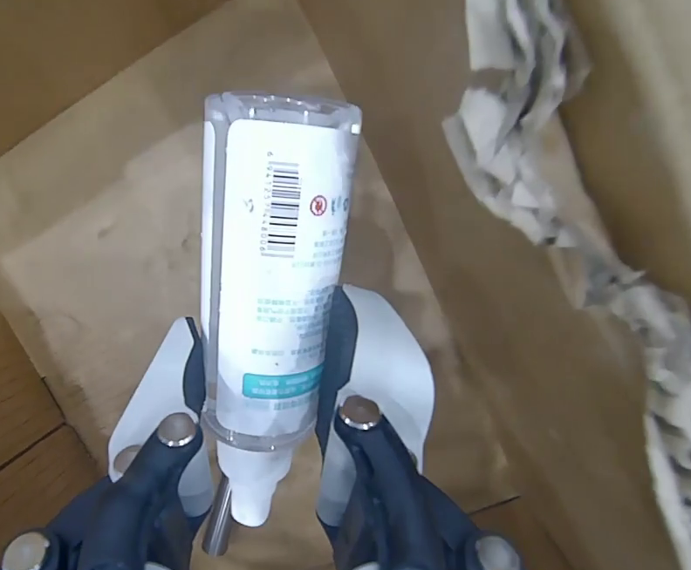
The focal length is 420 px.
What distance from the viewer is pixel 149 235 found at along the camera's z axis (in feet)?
0.689

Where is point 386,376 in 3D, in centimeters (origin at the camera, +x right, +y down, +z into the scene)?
(0.8, 2.2, 9.6)

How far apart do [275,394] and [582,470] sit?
8.3 centimetres

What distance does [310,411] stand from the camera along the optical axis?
117 millimetres

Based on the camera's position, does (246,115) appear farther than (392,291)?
No

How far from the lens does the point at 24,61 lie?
6.01 inches

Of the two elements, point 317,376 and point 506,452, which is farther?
point 506,452

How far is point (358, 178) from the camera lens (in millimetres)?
208

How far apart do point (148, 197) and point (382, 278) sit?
0.127 metres

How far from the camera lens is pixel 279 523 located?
234 millimetres

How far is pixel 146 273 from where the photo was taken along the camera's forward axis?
21.3 cm

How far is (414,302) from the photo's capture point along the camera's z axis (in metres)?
0.218

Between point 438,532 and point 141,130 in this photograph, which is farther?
point 141,130

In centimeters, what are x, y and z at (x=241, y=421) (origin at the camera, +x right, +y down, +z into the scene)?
(-2.8, 3.8, 10.8)

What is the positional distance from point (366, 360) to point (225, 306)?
0.036 meters

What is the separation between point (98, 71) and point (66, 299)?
120 mm

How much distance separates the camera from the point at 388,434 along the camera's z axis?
85mm
